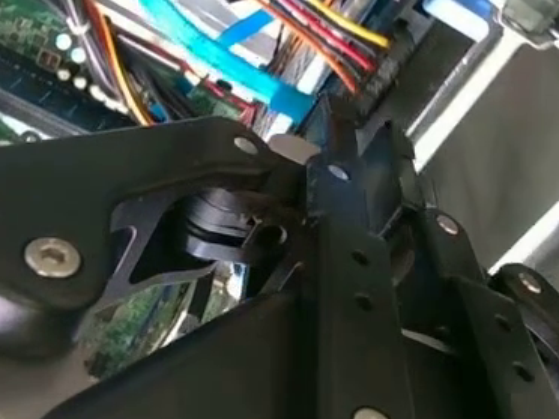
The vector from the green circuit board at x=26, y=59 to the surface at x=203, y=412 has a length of 298 mm.
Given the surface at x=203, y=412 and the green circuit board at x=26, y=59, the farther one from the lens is the green circuit board at x=26, y=59.
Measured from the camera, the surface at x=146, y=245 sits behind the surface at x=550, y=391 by 22 mm.
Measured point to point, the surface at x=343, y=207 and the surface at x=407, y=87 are 68 mm apart.
